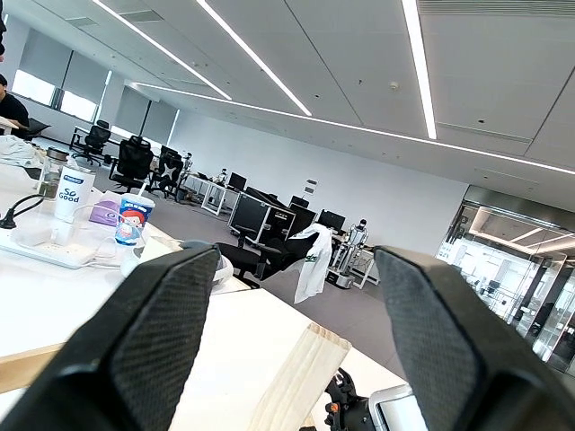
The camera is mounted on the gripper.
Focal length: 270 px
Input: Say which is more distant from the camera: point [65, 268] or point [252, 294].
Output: point [252, 294]
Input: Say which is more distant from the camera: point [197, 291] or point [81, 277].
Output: point [81, 277]
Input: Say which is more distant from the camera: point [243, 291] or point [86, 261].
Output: point [243, 291]
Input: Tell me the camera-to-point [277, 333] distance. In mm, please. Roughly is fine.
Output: approximately 676 millimetres
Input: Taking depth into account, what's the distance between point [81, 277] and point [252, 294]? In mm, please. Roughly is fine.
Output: approximately 431 millimetres
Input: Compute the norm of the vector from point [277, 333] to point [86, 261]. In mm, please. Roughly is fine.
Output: approximately 488 millimetres
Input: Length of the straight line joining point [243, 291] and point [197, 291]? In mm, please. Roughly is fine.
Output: approximately 796 millimetres
